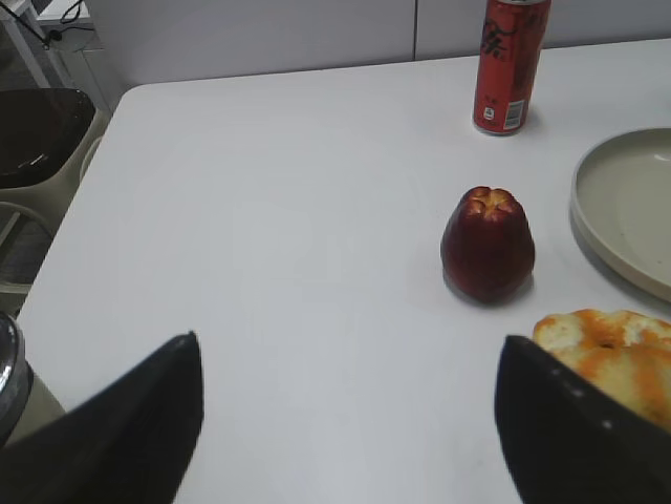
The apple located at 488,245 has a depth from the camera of 37.1 centimeters.
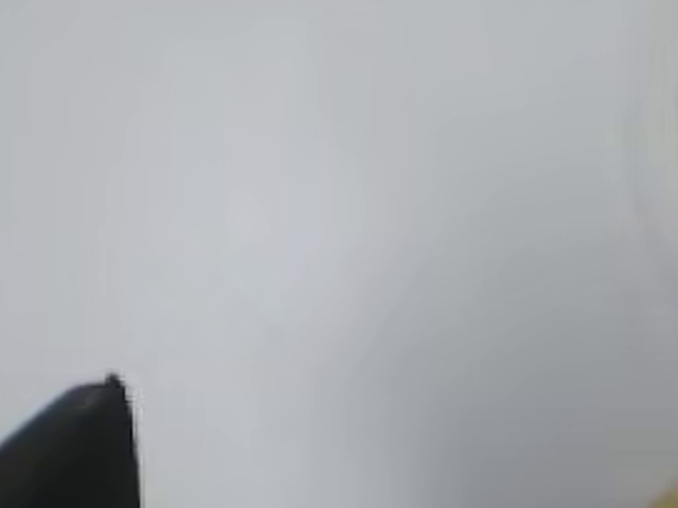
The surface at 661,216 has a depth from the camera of 41.5 centimeters.
